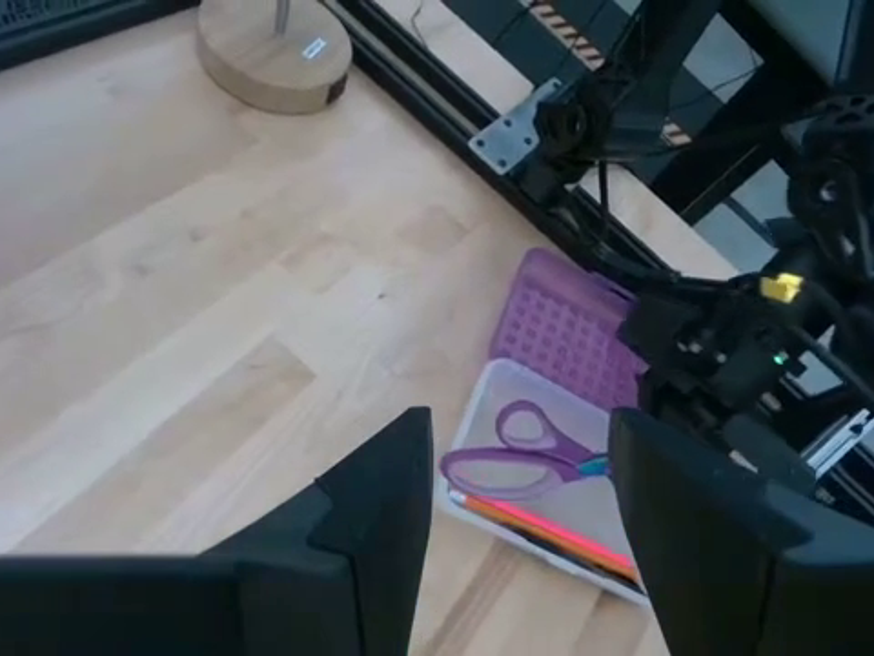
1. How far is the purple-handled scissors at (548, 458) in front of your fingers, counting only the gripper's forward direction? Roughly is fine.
32 centimeters
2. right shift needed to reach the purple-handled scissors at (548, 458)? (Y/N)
Y
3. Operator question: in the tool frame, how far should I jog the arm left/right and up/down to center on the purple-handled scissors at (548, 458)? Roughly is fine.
right 5 centimeters, down 20 centimeters
